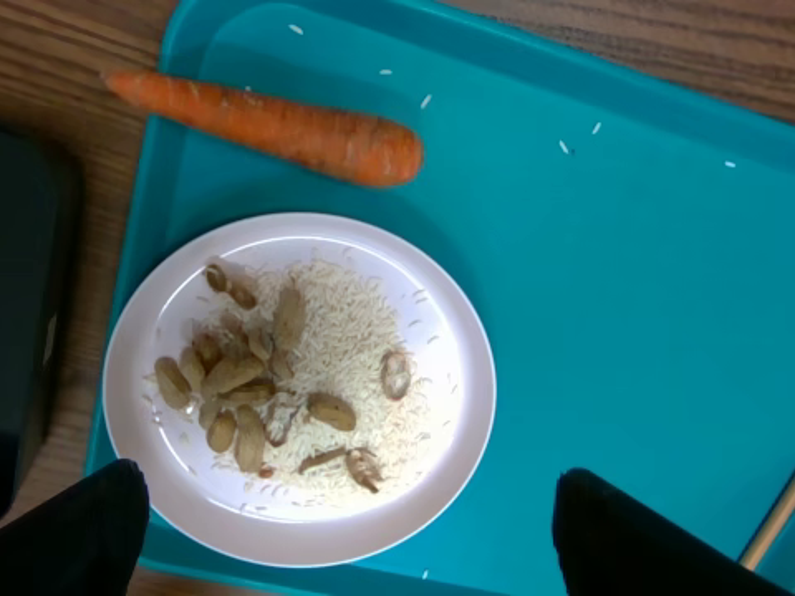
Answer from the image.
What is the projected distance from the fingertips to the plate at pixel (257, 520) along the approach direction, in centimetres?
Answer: Close to 13.6 centimeters.
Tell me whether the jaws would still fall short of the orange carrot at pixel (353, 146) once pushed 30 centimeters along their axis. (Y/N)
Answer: N.
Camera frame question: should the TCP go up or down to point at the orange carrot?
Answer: Looks like up.
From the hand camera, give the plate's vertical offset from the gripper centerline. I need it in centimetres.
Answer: The plate is 16.2 centimeters down.
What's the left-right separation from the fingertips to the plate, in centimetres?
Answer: Roughly 5.1 centimeters to the left for the plate.
